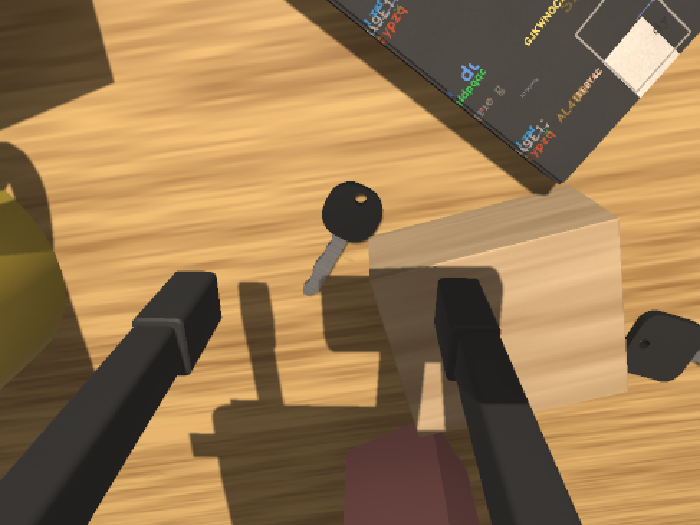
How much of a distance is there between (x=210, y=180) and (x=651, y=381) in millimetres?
182

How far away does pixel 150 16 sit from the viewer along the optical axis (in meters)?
0.127

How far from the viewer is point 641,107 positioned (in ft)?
0.430

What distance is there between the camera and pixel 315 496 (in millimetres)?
207

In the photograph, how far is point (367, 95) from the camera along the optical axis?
0.437 feet

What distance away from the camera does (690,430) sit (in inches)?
7.28

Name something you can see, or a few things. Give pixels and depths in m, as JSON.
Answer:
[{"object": "key", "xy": [344, 226], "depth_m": 0.147}, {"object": "block", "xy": [529, 291], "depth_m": 0.123}]

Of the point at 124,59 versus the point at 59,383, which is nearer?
the point at 124,59

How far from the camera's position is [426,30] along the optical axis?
11.0cm

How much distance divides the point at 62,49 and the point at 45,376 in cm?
11.9

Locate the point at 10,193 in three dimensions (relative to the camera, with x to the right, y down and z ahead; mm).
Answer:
(-106, -22, 151)

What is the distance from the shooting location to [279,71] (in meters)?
0.131

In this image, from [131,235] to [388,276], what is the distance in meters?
0.089

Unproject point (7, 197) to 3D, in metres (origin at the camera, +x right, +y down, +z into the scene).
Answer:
(-0.106, -0.020, 0.149)

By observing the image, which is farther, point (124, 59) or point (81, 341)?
point (81, 341)

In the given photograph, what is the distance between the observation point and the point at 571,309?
125mm

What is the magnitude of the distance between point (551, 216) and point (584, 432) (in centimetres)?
11.2
